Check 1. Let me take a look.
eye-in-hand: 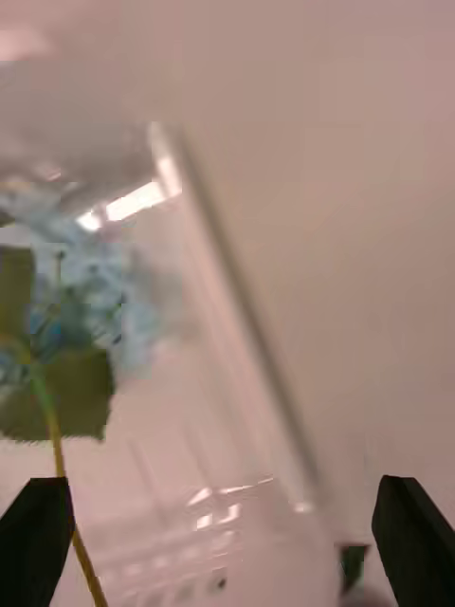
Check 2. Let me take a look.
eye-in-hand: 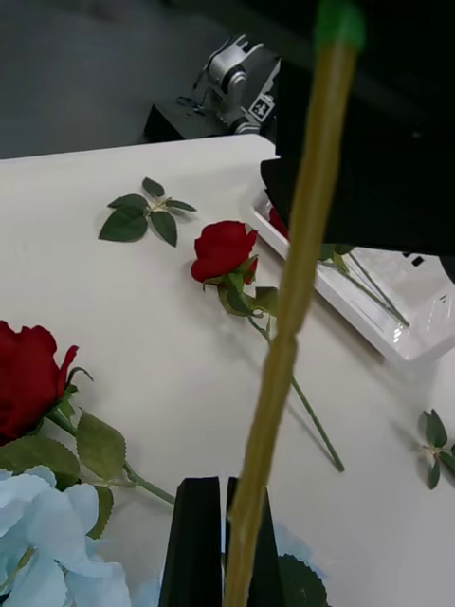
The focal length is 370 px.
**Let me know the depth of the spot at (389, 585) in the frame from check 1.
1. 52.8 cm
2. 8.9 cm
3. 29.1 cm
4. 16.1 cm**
3

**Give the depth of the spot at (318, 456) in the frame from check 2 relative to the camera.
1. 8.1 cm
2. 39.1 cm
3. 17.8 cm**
2

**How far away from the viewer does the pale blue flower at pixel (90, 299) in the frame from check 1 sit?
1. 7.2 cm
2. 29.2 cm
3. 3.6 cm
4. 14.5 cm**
2

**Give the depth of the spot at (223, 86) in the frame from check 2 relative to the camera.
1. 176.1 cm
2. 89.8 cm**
1

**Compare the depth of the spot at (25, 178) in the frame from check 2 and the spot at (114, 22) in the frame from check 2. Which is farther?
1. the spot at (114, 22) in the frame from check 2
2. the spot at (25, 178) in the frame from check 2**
1

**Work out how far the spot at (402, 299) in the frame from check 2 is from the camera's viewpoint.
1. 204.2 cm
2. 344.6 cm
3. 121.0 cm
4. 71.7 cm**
4

